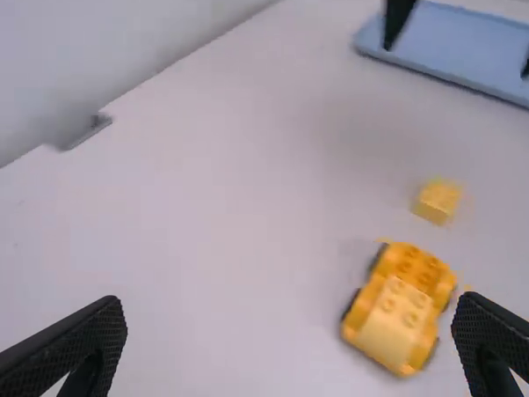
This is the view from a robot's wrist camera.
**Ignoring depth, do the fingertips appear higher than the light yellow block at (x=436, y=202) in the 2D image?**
no

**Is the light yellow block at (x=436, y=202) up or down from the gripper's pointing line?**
down

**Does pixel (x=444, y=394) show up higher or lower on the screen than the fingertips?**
lower

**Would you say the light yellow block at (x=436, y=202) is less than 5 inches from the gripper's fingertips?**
no

